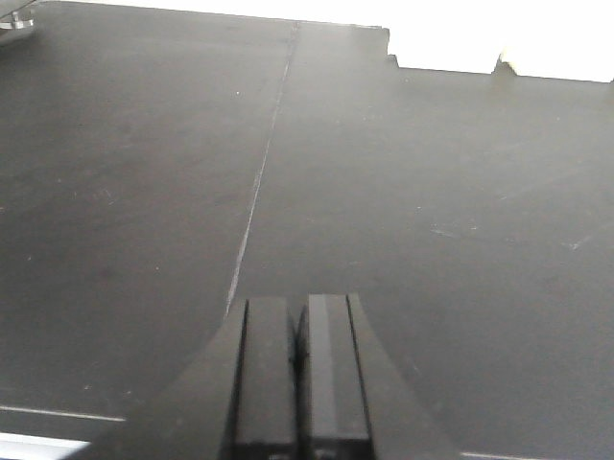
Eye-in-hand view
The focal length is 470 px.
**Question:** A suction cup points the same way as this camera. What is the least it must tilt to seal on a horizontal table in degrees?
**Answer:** About 51 deg.

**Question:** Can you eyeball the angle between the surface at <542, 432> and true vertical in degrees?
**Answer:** About 90 deg.

